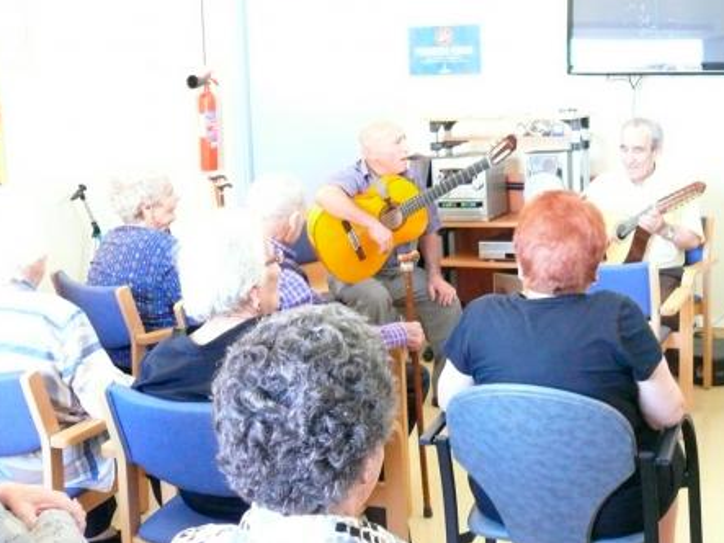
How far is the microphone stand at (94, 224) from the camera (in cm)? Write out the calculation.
Edges: (77, 185), (97, 247)
Real size ≈ 29.1 cm
Size in pixels = √((97 - 77)² + (247 - 185)²) = 65 px
Focal length ≈ 960 px
Distance = focal length × real size / size in pixels = 960 × 29.1 / 65 = 429.8 cm
